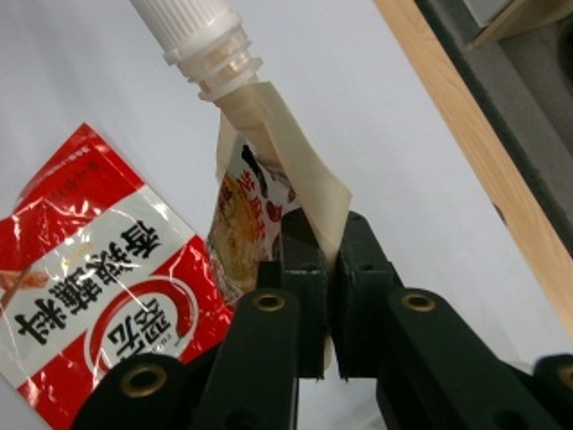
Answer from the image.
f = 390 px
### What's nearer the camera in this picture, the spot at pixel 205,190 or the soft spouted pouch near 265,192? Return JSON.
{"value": "soft spouted pouch near 265,192"}

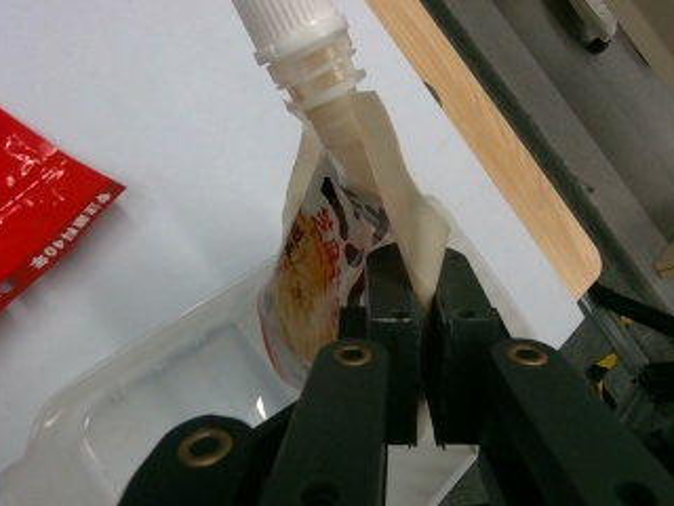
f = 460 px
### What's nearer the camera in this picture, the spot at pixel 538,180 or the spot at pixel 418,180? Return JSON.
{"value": "spot at pixel 418,180"}

